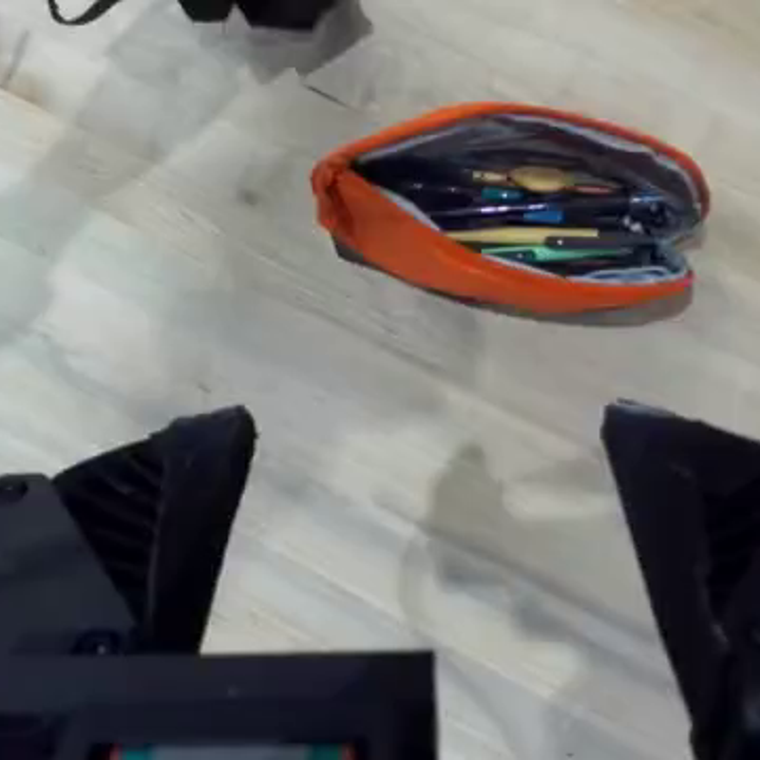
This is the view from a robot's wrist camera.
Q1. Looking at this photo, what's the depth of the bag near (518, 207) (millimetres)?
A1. I'd estimate 454 mm.

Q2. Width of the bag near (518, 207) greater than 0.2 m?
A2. no

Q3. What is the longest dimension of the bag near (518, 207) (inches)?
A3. It measures roughly 9.3 in.

